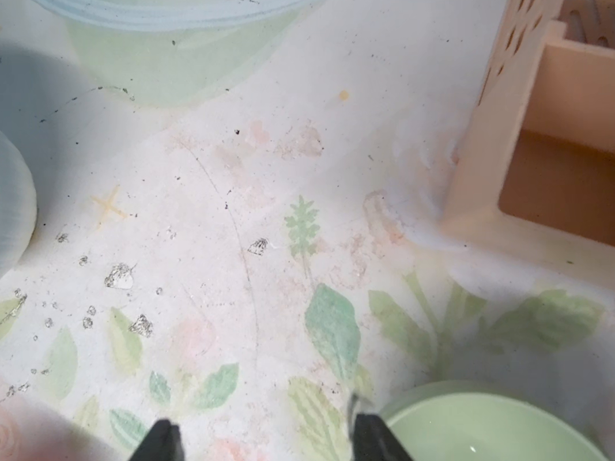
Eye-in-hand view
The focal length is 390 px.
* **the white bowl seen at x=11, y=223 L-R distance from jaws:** 0.15 metres left
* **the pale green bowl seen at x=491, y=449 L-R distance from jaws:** 0.13 metres right
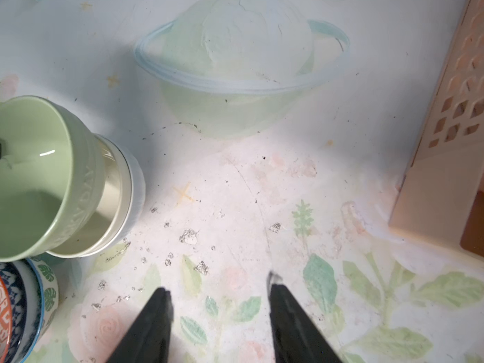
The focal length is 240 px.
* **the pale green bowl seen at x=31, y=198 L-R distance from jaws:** 0.17 metres left
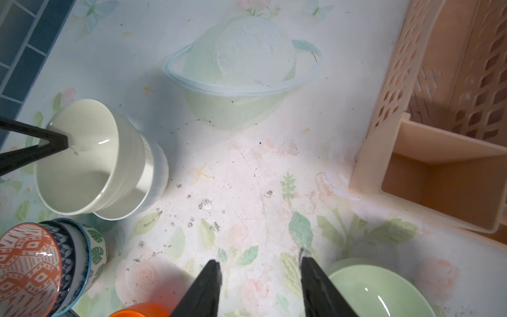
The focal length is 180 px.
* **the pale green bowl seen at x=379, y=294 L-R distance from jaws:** 0.15 metres right
